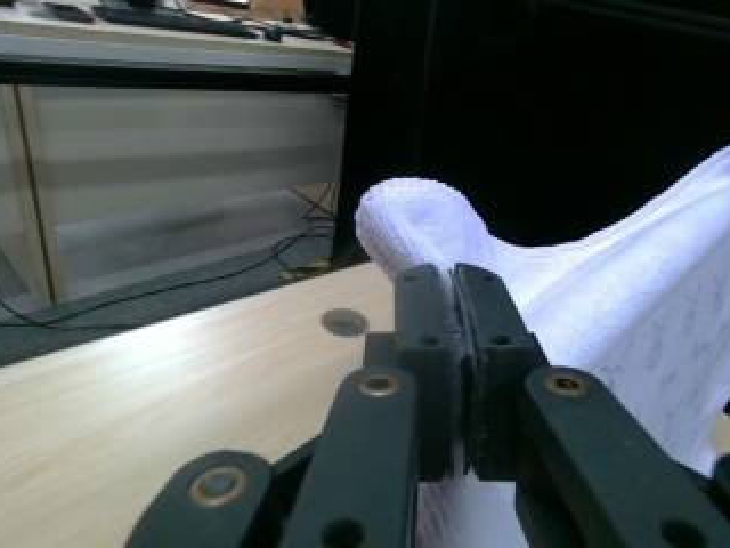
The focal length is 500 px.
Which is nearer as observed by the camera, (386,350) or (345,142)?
(386,350)

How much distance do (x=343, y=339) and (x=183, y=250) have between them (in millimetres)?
1479

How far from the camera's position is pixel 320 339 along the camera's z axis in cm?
49.0

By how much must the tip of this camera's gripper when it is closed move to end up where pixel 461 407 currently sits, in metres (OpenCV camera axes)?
(0.000, 0.016, -0.025)

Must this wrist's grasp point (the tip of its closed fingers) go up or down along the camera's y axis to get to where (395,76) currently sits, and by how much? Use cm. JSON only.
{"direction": "up", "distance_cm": 52.8}

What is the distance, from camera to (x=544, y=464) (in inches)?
2.67

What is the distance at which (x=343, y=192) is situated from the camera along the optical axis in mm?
1511

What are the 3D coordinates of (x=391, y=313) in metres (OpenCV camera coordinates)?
(0.030, 0.044, 0.548)

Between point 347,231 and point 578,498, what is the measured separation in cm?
152.5

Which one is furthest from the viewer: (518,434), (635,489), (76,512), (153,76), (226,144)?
(226,144)

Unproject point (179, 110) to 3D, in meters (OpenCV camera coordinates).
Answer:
(-0.533, -0.470, 1.459)

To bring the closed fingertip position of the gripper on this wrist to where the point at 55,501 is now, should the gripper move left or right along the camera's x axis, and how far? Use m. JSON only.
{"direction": "left", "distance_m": 0.207}

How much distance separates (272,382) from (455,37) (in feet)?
3.615

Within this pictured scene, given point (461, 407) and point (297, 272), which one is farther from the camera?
point (297, 272)

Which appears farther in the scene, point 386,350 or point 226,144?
point 226,144

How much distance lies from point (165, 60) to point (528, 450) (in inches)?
56.45

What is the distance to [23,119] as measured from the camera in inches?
47.00

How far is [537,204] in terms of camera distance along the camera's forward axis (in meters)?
1.198

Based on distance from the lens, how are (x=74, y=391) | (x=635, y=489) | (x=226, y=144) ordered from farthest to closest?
(x=226, y=144) > (x=74, y=391) > (x=635, y=489)

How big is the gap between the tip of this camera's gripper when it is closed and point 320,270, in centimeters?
178.3

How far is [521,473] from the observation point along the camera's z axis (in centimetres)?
7.4

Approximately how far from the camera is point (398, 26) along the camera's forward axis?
1.247 m

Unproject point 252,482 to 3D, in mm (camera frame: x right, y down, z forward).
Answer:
(-13, 23, 56)

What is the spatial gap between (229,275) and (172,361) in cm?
135.1

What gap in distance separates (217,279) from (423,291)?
5.524 ft

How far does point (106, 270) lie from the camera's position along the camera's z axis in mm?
1633

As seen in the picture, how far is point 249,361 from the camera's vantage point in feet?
1.467
